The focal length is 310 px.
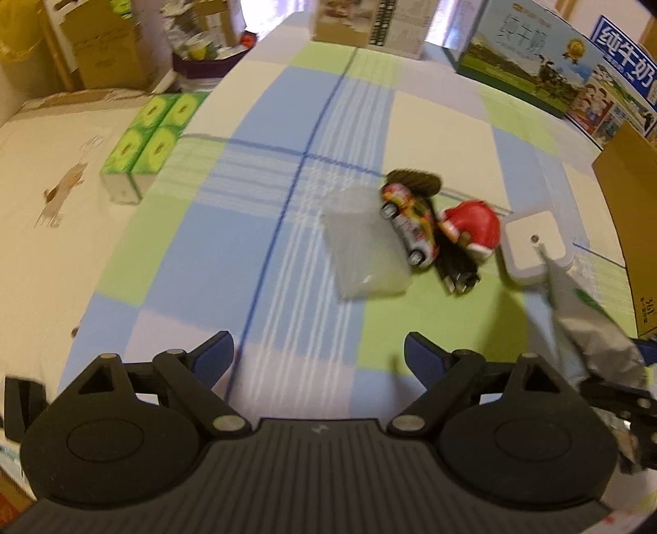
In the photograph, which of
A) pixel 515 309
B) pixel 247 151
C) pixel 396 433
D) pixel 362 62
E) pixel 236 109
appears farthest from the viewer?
pixel 362 62

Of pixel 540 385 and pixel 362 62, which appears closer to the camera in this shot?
pixel 540 385

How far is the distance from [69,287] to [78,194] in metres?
0.241

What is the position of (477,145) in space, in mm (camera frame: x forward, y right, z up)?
(320, 193, 141)

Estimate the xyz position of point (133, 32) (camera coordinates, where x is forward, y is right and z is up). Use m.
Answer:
(0.573, -0.539, 0.664)

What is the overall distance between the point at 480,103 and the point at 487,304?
337 millimetres

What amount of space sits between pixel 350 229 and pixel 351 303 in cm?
6.0

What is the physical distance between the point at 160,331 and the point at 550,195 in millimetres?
436

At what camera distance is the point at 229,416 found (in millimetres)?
62

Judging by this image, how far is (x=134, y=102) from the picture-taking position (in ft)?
2.297

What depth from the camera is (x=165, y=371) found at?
0.079 m

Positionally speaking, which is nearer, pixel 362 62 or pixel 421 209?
pixel 421 209

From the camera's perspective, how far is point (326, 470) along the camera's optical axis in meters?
0.047

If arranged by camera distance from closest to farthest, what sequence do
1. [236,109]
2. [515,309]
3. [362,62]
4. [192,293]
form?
[192,293]
[515,309]
[236,109]
[362,62]

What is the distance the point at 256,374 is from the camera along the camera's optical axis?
6.85 inches

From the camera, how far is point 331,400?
0.564ft

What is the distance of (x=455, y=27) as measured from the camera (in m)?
0.406

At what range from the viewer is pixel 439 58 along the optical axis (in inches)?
17.38

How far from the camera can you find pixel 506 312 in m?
0.217

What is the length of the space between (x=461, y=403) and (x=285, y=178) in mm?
222

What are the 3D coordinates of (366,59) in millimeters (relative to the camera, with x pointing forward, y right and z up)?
(385, 71, 302)

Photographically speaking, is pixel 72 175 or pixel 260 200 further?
pixel 72 175
